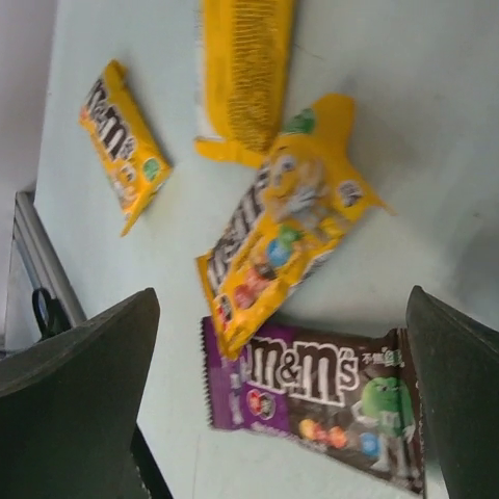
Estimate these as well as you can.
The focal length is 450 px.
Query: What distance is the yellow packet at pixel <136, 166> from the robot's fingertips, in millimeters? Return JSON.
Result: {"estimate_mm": 201}
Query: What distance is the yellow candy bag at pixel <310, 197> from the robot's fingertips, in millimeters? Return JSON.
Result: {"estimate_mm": 41}
